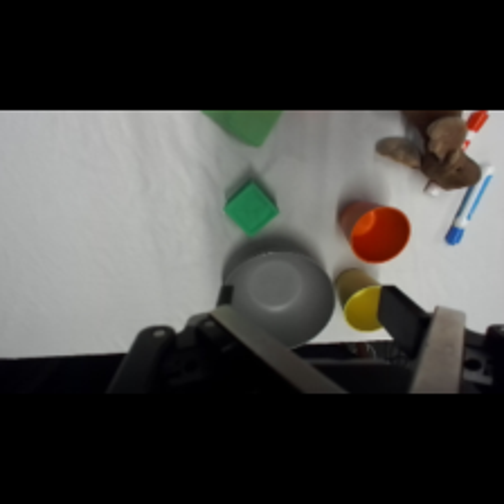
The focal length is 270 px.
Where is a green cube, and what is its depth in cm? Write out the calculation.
Location: (250, 208)
Edge pixels: (237, 194), (267, 224)
Span in the image = sqrt((267 - 237)^2 + (224 - 194)^2) = 42 px
Real span ≈ 5.9 cm
Distance = focal length * real span / span in the image = 270 * 5.9 / 42 = 37.9 cm
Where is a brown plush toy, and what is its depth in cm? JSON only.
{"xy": [444, 160], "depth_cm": 34.3}
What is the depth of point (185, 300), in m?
0.488
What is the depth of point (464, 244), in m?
0.458
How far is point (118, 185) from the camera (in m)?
0.411
